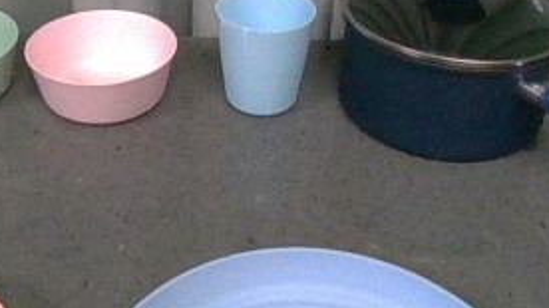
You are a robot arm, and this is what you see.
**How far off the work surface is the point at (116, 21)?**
3.8 centimetres.

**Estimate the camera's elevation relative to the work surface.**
35.2 centimetres.

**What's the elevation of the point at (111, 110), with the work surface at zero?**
1.6 centimetres.

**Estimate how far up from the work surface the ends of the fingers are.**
28.1 centimetres.

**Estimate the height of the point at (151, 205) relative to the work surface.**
0.0 centimetres.

